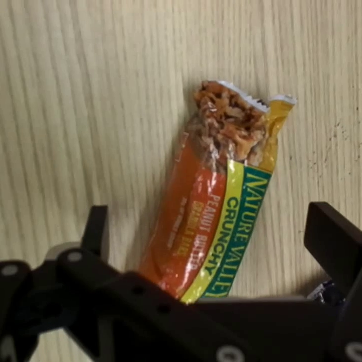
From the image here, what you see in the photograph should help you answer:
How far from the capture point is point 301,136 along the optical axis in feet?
0.658

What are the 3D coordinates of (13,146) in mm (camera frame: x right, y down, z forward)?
(-72, -15, 152)

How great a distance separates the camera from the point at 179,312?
0.081m

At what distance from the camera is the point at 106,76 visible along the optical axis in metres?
0.160

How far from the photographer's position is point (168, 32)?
0.165 m

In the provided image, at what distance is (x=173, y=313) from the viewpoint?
81mm

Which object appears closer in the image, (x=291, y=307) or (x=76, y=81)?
(x=291, y=307)

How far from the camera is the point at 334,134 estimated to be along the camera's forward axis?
20.7 centimetres

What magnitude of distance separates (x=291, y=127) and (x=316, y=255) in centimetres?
7.0

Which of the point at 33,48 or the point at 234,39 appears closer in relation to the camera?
the point at 33,48

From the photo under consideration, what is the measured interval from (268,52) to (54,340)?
0.579 ft

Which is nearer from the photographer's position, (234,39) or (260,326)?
(260,326)

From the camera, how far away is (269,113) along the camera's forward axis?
174 millimetres

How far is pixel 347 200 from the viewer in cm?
22.0

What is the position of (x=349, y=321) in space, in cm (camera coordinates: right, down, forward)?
(3.4, 2.9, 8.1)

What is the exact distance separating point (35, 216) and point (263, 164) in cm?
10.5

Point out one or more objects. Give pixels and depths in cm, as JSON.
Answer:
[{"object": "granola bar", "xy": [209, 206], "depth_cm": 16.1}]

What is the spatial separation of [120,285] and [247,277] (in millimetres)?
131
